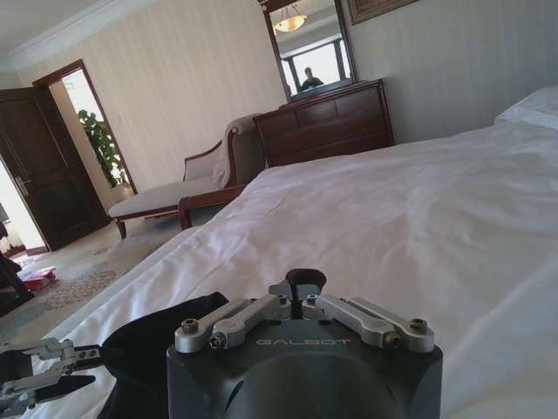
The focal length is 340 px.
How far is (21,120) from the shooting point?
4.181m

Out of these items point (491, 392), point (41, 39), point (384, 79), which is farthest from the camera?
point (41, 39)

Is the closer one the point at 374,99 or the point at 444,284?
the point at 444,284

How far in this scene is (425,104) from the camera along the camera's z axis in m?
3.055

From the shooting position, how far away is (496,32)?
2.706 metres

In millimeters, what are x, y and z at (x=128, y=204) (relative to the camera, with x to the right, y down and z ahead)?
(-1607, -81, 3735)

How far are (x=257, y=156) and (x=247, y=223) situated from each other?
8.525 ft

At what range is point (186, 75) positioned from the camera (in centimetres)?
369.7

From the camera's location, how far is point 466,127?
3.005 m

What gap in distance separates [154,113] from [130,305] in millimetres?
3734

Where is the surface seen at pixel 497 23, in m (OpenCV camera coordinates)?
(1.765, -1.500, 2.685)

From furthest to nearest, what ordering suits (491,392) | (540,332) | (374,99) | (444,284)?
(374,99) → (444,284) → (540,332) → (491,392)

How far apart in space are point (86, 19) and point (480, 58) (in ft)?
13.377

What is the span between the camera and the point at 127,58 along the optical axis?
3845 millimetres

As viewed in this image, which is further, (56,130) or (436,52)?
(56,130)

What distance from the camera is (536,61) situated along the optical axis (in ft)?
8.826

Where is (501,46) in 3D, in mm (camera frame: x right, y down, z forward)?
(1829, -1335, 2727)

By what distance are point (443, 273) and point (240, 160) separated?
277.5 centimetres

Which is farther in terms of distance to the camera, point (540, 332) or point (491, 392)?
point (540, 332)

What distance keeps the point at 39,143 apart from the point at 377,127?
13.585 feet

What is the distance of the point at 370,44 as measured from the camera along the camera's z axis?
3030mm

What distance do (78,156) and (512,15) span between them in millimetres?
5088

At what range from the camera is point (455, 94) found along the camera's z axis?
2.952m
